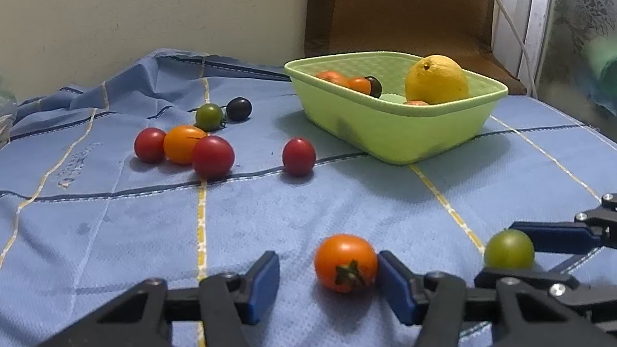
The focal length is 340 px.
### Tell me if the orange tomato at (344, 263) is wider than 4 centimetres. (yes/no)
no

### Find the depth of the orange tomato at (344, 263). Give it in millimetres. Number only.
136

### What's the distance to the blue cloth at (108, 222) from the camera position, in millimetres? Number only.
178

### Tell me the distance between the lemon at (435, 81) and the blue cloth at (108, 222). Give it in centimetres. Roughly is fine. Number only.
28

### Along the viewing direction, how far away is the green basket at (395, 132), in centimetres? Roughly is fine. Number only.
23

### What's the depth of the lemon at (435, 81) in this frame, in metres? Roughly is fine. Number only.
0.29

